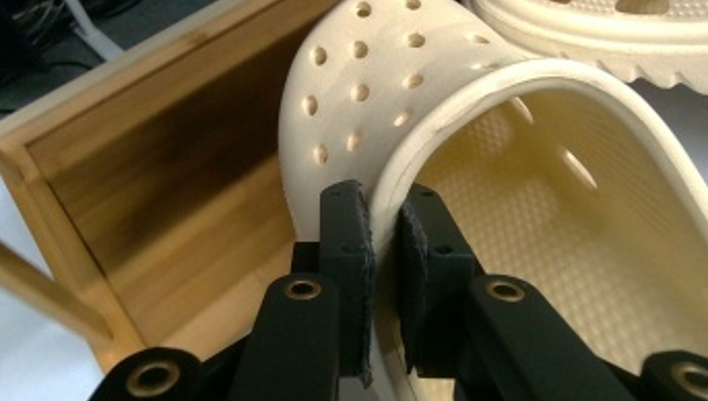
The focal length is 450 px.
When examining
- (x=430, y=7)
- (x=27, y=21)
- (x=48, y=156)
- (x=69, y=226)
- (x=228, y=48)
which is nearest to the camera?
(x=430, y=7)

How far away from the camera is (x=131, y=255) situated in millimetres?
235

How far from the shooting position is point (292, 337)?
0.06 m

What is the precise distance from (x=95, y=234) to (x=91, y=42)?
174.2 centimetres

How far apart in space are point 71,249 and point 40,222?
32 millimetres

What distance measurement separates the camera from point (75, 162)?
0.28 m

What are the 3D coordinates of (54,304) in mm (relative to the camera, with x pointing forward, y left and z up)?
(165, 114, -40)

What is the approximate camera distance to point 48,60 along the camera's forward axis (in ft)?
5.38

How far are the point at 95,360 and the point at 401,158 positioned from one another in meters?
0.20

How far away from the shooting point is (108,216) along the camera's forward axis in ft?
0.82

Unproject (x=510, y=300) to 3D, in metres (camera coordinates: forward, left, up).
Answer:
(0.070, -0.024, -0.015)

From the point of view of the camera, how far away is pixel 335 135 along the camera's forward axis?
144 mm

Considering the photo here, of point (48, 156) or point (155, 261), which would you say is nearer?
point (155, 261)

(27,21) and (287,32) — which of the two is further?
(27,21)

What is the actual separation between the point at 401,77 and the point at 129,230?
18.5 centimetres

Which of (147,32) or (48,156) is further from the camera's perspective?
(147,32)

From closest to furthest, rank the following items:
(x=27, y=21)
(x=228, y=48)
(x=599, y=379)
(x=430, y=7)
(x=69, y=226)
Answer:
(x=599, y=379) < (x=430, y=7) < (x=69, y=226) < (x=228, y=48) < (x=27, y=21)

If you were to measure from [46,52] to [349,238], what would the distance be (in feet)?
6.80

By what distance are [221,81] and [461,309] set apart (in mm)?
281

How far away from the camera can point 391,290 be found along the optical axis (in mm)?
90

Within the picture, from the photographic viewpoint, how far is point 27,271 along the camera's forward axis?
15.6cm

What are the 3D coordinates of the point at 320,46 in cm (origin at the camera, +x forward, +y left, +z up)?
(16.3, 1.2, 5.7)

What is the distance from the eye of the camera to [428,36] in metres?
0.15
